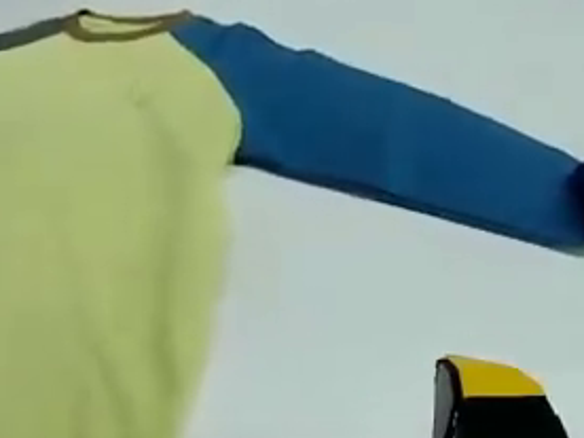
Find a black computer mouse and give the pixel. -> Not found
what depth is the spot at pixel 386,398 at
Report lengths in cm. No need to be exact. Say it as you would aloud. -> Eighteen centimetres
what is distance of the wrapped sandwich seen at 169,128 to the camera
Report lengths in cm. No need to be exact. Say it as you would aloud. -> Wrapped sandwich not visible
